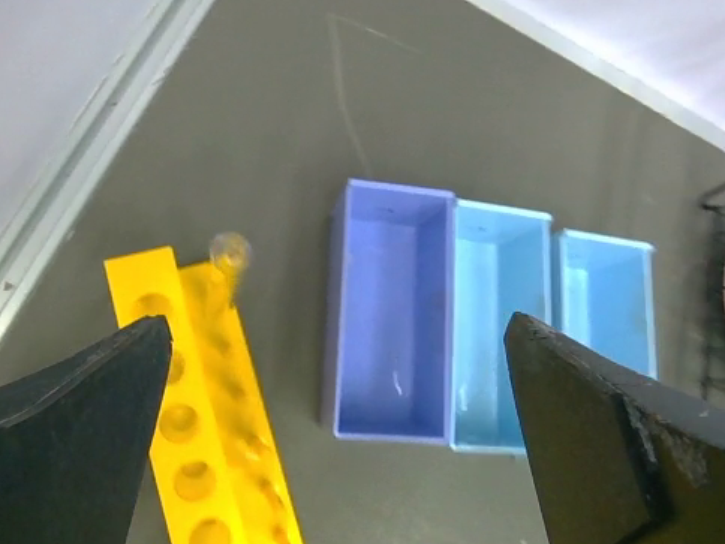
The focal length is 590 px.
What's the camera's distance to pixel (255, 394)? 0.407 meters.
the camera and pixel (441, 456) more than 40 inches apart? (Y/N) N.
